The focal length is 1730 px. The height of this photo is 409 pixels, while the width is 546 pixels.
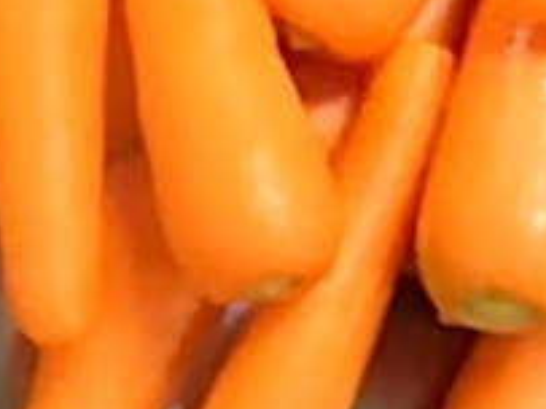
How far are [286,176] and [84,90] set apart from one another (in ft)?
0.201

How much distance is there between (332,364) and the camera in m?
0.475

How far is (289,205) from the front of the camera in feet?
1.457

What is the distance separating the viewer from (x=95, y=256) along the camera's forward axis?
1.510 ft

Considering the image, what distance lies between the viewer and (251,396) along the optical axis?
1.553 feet

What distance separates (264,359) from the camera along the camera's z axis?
47.3cm

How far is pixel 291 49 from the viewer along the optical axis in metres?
0.487

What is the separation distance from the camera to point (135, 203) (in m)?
0.472

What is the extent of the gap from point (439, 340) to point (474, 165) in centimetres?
8.6

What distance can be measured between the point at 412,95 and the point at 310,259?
0.066 m

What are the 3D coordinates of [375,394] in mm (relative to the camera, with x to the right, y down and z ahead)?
(31, 58, 532)

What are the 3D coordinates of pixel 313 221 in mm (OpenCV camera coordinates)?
(10, 5, 449)

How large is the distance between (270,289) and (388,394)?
0.094 metres

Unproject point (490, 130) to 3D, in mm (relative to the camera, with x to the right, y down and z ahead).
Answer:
(57, -19, 464)

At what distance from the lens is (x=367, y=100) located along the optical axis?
1.617 feet

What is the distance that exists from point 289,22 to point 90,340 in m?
0.103

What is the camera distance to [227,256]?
0.445 m
